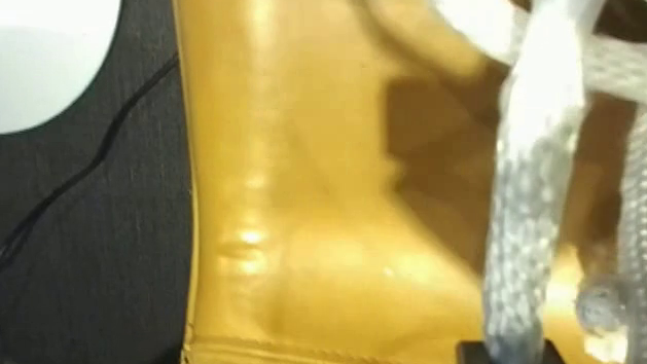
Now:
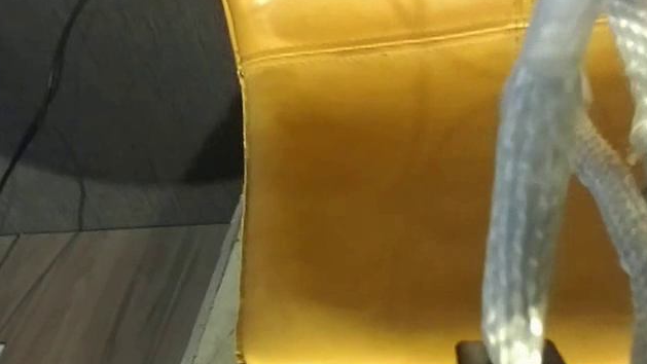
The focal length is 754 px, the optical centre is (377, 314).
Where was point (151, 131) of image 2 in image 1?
[99, 331]
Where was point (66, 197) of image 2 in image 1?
out of view
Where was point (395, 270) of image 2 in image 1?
out of view
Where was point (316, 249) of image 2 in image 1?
out of view
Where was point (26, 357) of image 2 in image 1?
out of view
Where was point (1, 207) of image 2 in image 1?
out of view
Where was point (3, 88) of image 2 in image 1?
out of view
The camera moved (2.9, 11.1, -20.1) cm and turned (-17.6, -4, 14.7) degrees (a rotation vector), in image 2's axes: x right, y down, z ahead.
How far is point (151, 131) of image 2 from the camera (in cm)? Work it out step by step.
Match in image 1: (99, 331)
Lens distortion: small
Corrected for the turn = (99, 331) rotated by (17.6, 4, -14.7) degrees = (134, 164)
Disparity in y = 164 - 131 = 33 px
Pixels from centre = 164 - 314 = -150 px
Depth = (focal length * move down - pixels from centre * move ahead) / disparity = (754 * 11.1 - (-150) * (-20.1)) / 33 = (8369.4 - 3015) / 33 = 5354.4 / 33 = 162.3 cm
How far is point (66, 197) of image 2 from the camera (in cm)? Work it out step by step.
Match in image 1: out of view, so can't triangulate
Estimated depth: about 177.5 cm
